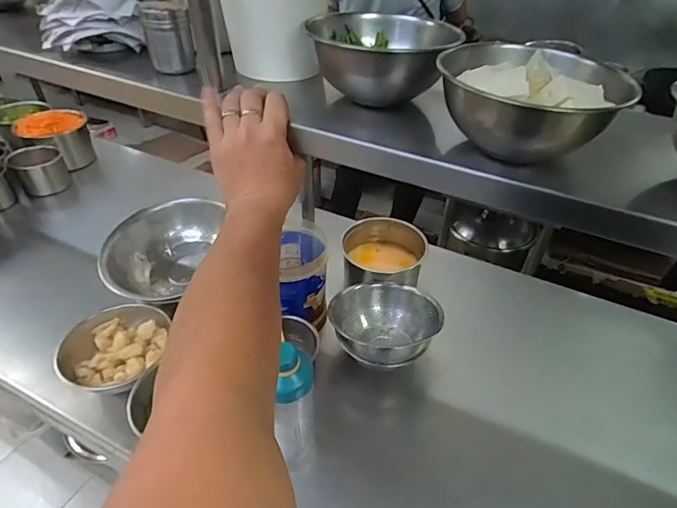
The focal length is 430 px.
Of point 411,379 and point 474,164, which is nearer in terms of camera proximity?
point 474,164

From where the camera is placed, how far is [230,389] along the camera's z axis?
23.2 cm

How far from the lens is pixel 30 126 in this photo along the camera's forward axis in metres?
1.211

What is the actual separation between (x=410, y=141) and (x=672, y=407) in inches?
31.53

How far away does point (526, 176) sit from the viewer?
15.62 inches

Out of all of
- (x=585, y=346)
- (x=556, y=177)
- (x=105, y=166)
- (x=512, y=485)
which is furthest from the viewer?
(x=105, y=166)

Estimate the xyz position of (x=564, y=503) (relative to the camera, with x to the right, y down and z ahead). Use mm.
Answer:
(336, 371, 611)

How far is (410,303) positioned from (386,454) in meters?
0.257

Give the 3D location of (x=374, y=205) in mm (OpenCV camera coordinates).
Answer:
(191, -246, 2176)

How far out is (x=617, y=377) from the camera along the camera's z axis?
2.904ft

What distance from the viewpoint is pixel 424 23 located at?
47.1cm

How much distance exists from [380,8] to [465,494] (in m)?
1.471

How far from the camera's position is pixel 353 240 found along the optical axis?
90.0cm

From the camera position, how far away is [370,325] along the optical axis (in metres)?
0.782

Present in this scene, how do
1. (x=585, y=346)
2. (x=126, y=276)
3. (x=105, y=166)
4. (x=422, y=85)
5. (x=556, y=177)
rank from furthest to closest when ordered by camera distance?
1. (x=105, y=166)
2. (x=585, y=346)
3. (x=126, y=276)
4. (x=422, y=85)
5. (x=556, y=177)

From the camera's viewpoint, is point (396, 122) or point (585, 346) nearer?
point (396, 122)

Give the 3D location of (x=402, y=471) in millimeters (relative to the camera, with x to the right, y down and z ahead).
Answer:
(105, 351, 682)

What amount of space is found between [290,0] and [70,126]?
1040mm

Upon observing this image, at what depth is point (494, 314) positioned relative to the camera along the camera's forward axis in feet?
3.275

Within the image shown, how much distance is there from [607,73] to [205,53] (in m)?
0.405

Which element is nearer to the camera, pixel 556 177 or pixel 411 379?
pixel 556 177

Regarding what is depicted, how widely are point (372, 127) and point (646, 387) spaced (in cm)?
81.1

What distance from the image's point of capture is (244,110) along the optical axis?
1.460 feet
